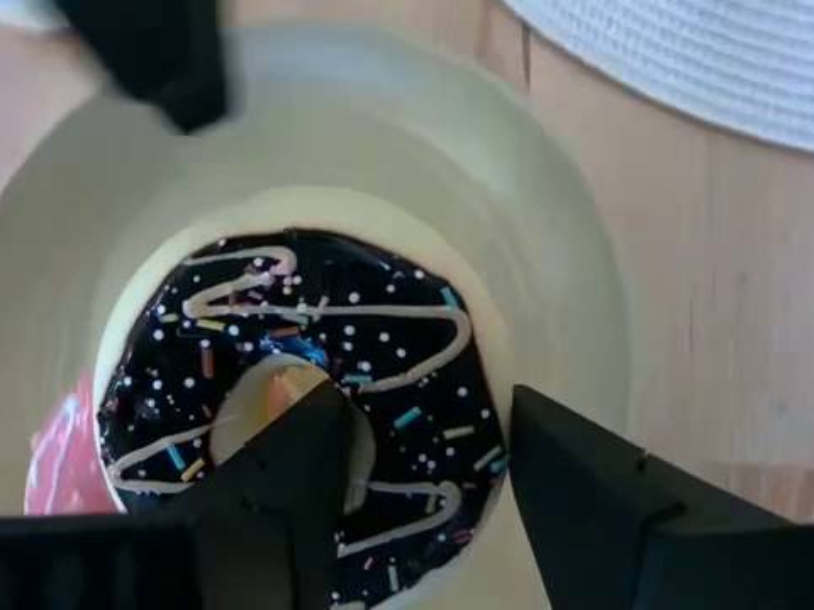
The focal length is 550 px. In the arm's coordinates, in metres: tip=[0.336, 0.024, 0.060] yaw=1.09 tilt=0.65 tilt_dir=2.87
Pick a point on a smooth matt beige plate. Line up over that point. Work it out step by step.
Smooth matt beige plate: pixel (375, 119)
Where the gripper would land: (433, 406)
Error right in the image ≈ -0.018 m
Error up in the image ≈ 0.092 m
Image right, in the arm's axes = (cos(yaw), sin(yaw)) = (cos(1.09), sin(1.09)) = (0.462, 0.887)
Image up, in the arm's axes = (-sin(yaw), cos(yaw)) = (-0.887, 0.462)
Move = error right × image right + error up × image up = -0.018 × (0.462, 0.887) + 0.092 × (-0.887, 0.462) = (-0.090, 0.027) m
Goal = tip + move = (0.336, 0.024) + (-0.090, 0.027) = (0.246, 0.051) m
Distance to move = √((-0.090)² + 0.027²) = 0.094 m
Lined up already (within 0.02 m)? 0.094 ≥ 0.02, so no
